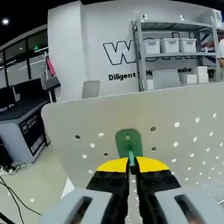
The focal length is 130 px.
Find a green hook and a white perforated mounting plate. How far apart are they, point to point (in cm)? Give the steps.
Green hook: at (129, 141), depth: about 12.3 cm
White perforated mounting plate: at (206, 124), depth: about 12.9 cm
Offset across the image: about 9.1 cm
Depth offset = 12.9 - 12.3 = 0.6 cm
Total distance = sqrt(offset across the image^2 + depth offset^2) = sqrt(9.1^2 + 0.6^2) = 9.1 cm
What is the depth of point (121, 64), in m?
2.45
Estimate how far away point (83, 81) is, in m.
2.19
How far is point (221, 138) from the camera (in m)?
0.14
